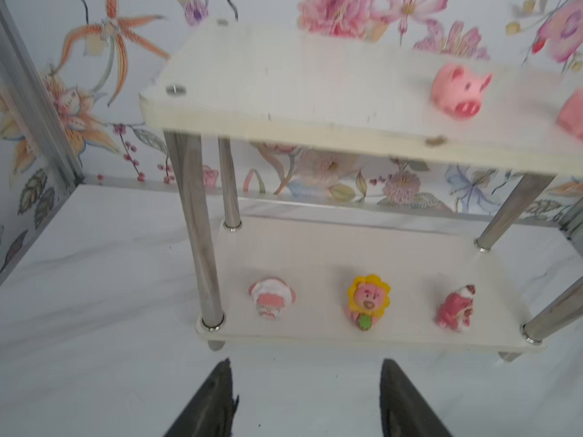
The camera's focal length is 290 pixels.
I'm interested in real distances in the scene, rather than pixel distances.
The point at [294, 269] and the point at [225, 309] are 4 inches apart.
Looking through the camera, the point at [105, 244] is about 21 inches away.
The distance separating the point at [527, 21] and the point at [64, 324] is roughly 33 inches.
